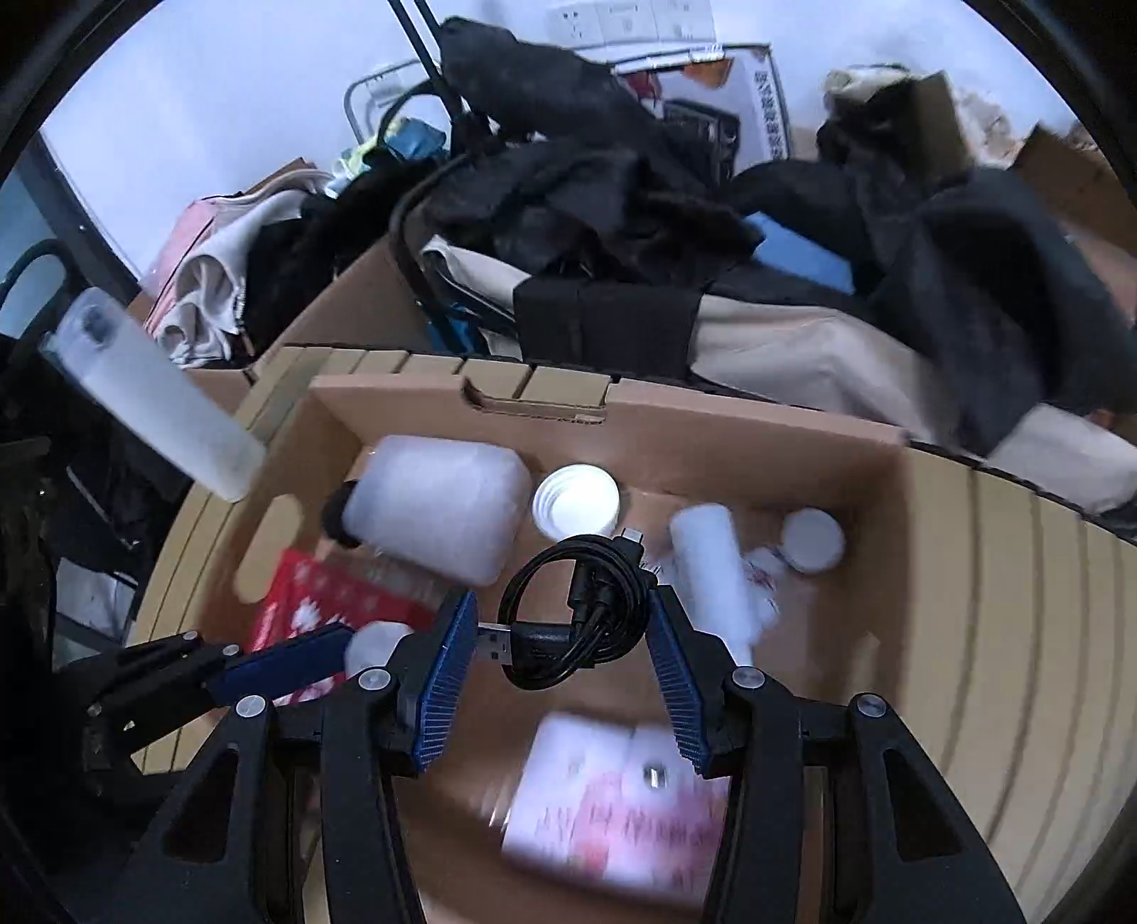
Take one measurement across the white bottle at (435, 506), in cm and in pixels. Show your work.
Actual span ≈ 6.3 cm
Opposite edges: (413, 562), (462, 441)
Span in pixels = √((462 - 413)² + (562 - 441)²) = 131 px
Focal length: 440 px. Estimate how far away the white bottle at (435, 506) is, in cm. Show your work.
Depth = focal length × actual span / span in pixels = 440 × 6.3 / 131 = 21.2 cm
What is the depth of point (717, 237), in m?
0.296
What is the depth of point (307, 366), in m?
0.377
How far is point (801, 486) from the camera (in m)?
0.168
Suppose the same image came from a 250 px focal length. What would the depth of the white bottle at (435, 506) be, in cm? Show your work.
Depth = focal length × actual span / span in pixels = 250 × 6.3 / 131 = 12.0 cm
